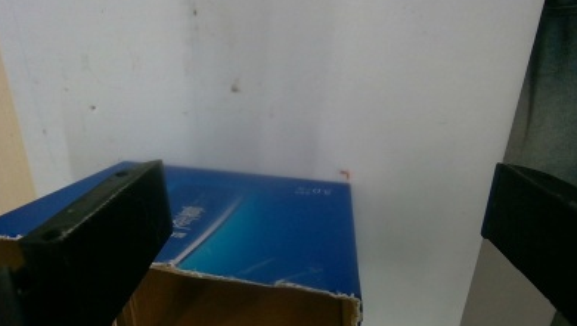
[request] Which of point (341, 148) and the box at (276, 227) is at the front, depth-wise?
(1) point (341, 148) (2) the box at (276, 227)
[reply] 2
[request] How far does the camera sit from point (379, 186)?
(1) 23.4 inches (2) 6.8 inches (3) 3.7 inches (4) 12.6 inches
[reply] 4
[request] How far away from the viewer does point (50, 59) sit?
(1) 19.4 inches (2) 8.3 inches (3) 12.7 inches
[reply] 3
